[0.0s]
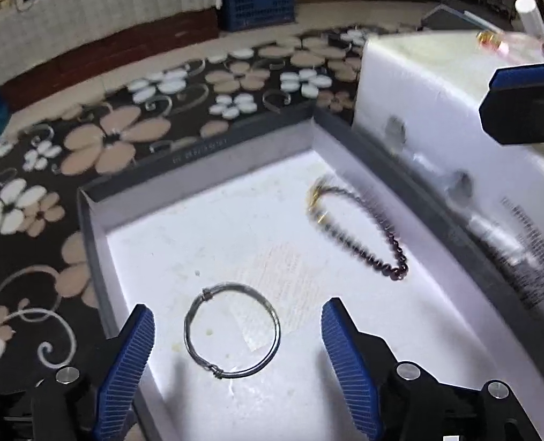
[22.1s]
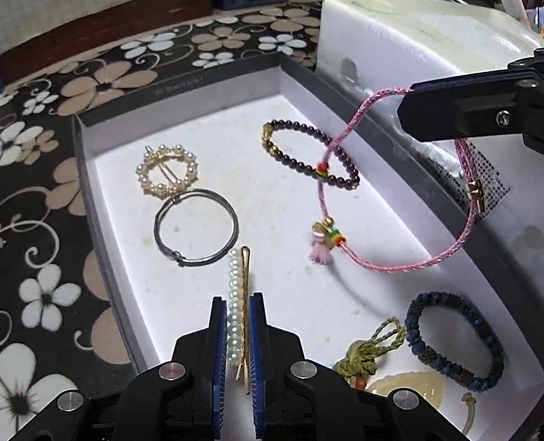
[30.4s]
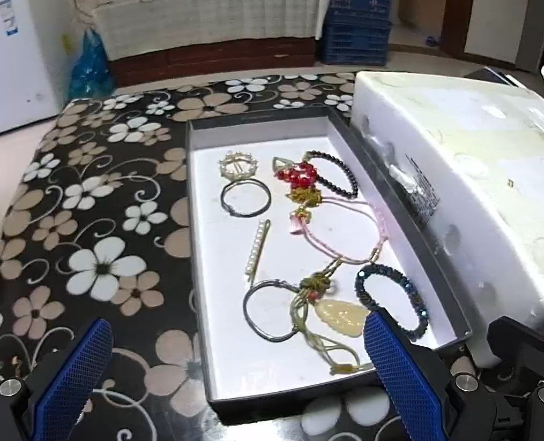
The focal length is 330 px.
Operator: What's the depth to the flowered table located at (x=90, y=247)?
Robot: 26.8 centimeters
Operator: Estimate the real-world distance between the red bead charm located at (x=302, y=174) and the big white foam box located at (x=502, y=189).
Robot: 19.4 centimeters
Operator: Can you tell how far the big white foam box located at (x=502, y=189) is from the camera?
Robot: 18.9 centimeters
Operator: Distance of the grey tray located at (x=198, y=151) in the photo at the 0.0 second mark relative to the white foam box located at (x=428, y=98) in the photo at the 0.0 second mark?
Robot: 13.7 centimeters
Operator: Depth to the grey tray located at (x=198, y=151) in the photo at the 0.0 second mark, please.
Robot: 19.6 centimeters
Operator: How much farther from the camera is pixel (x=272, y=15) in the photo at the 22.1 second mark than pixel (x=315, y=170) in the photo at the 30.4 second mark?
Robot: 6.5 centimeters
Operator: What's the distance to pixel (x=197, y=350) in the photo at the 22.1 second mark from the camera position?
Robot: 8.6 centimeters
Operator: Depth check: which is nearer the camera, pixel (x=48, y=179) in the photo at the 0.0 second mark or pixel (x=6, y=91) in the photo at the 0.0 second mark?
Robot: pixel (x=48, y=179) in the photo at the 0.0 second mark
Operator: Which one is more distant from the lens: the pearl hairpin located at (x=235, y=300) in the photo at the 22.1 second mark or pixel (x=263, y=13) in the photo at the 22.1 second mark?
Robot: pixel (x=263, y=13) in the photo at the 22.1 second mark
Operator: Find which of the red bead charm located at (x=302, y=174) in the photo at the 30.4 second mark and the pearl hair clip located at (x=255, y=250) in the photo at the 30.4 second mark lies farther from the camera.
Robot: the red bead charm
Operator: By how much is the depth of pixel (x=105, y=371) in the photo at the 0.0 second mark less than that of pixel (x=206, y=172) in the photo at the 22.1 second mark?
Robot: 13.5 centimeters
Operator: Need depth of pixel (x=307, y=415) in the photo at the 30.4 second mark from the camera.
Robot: 18.0 centimeters
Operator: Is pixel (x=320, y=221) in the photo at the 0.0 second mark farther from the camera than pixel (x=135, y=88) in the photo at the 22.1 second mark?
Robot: no
